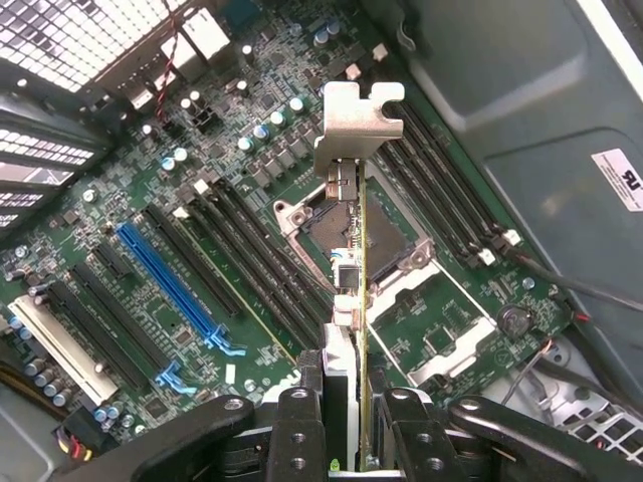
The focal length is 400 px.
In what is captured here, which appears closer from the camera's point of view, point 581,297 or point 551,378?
point 581,297

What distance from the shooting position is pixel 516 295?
274mm

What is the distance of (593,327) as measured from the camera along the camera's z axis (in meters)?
0.272

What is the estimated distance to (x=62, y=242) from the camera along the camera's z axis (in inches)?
10.16

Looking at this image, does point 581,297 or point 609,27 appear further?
point 581,297

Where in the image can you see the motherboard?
[432,321]

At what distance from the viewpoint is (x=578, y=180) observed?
18.5 cm

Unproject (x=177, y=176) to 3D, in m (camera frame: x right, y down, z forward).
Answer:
(-0.093, -0.045, 0.256)

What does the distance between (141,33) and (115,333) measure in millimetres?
186

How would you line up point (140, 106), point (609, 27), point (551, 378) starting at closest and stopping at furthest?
point (609, 27), point (140, 106), point (551, 378)

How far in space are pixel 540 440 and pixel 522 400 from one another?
25.2cm

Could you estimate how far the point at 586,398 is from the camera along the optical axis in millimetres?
295

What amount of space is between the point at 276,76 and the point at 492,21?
132 mm

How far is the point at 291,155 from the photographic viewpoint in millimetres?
255

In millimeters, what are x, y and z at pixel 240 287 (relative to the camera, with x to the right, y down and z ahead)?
(-53, 28, 263)

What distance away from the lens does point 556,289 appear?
27.4 centimetres

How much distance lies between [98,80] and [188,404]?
8.29 inches

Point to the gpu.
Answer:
(359, 263)

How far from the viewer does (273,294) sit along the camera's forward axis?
263mm
